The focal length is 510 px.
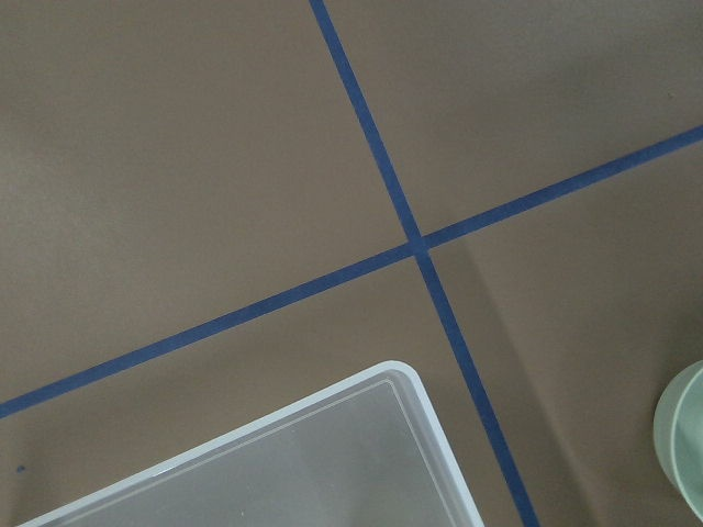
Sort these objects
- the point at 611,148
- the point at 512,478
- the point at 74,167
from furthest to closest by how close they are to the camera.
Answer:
the point at 74,167, the point at 611,148, the point at 512,478

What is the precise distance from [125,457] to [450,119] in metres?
0.34

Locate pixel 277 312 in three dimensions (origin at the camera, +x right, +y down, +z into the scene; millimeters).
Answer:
(-53, 33, 364)

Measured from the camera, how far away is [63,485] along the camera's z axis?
35.9 cm

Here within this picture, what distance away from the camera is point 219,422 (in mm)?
357

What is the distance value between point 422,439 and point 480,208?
165 mm

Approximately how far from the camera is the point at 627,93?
0.36 metres

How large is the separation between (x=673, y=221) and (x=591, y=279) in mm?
70

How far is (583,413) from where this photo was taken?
0.34m

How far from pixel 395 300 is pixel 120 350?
201mm

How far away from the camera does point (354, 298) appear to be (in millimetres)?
361

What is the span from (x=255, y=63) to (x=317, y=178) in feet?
0.34

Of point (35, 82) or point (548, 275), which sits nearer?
point (548, 275)

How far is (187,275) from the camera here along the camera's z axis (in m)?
0.37

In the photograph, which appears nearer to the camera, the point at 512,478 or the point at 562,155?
the point at 512,478

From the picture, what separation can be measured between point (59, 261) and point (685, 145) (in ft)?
1.51

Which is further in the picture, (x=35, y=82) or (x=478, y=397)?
(x=35, y=82)

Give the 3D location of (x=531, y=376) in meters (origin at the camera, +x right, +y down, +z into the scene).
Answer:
(0.121, 0.074, 0.346)

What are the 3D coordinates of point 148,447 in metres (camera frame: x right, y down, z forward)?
(-0.142, 0.127, 0.358)

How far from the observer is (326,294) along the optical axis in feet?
1.19

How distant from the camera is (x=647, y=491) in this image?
13.06 inches

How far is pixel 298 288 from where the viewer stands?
0.36 meters

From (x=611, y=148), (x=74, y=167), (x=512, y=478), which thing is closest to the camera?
(x=512, y=478)
